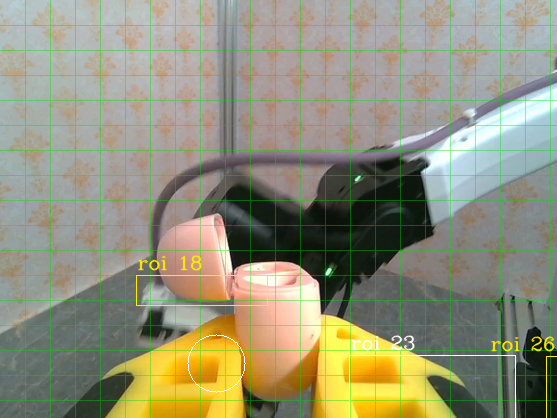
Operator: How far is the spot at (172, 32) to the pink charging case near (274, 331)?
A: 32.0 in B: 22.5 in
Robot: A
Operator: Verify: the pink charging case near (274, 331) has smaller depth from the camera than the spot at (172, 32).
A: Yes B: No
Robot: A
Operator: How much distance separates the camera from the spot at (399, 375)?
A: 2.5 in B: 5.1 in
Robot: A
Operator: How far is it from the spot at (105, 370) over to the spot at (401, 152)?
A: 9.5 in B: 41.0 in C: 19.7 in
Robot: C
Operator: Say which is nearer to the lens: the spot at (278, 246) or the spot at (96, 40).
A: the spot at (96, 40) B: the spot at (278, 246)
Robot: B
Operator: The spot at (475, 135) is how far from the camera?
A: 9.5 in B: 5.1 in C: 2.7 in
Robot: A
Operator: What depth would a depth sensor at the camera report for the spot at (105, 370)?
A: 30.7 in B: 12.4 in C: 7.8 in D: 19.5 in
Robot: D
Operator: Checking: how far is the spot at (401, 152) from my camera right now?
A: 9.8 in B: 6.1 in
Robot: A
